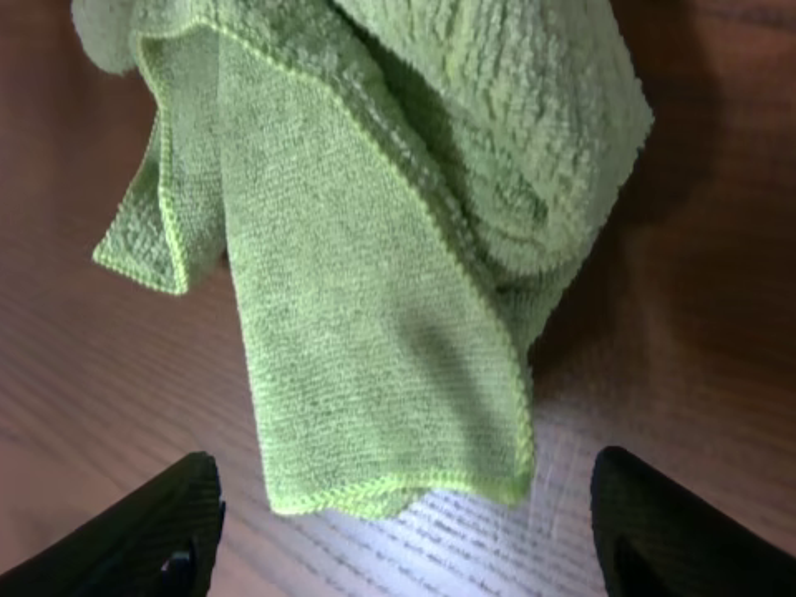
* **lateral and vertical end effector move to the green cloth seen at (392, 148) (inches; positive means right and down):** [0, -2]
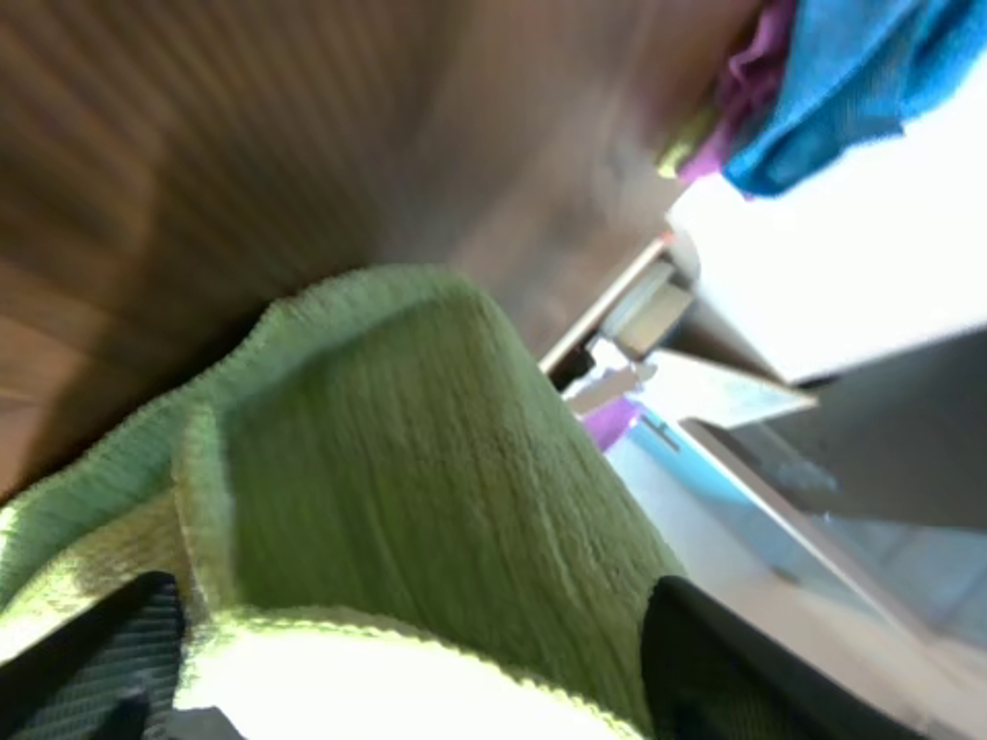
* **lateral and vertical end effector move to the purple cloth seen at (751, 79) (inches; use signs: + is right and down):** [8, -2]
